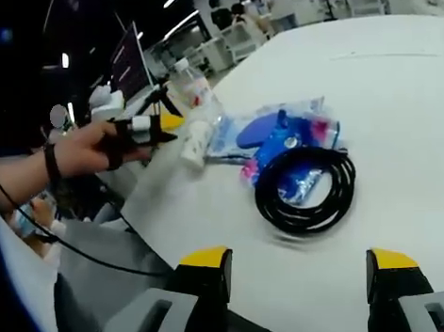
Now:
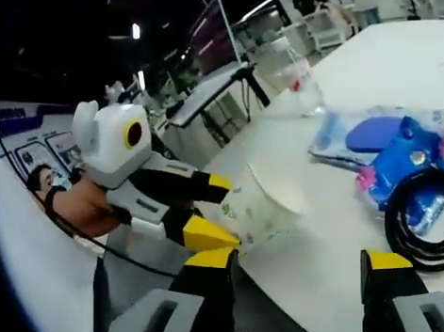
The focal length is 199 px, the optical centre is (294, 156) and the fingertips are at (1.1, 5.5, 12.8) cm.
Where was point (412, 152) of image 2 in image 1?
[287, 139]
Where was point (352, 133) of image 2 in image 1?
[242, 133]
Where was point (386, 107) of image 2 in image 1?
[271, 106]
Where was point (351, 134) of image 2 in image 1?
[241, 134]
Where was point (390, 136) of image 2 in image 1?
[271, 129]
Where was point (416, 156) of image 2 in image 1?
[289, 141]
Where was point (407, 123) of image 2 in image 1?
[283, 115]
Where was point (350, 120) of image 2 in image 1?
[242, 122]
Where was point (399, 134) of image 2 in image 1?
[277, 126]
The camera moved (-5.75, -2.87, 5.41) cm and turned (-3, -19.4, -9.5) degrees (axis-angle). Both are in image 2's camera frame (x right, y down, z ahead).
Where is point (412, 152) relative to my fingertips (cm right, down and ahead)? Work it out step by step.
Match in image 1: (287, 139)
Lens distortion: too large to triangulate
Depth by eye ~ 21.9 cm
Right of the camera ~ 14.8 cm
Down from the camera ~ -0.4 cm
Offset = (right, down, depth) - fingertips = (14.8, -0.4, 21.9) - (1.1, 5.5, 12.8) = (13.7, -5.9, 9.1) cm
Between the fingers? no
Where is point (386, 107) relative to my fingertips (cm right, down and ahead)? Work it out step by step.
Match in image 1: (271, 106)
Lens distortion: too large to triangulate
Depth by eye ~ 30.8 cm
Right of the camera ~ 15.7 cm
Down from the camera ~ -8.3 cm
Offset = (right, down, depth) - fingertips = (15.7, -8.3, 30.8) - (1.1, 5.5, 12.8) = (14.6, -13.8, 18.0) cm
Between the fingers? no
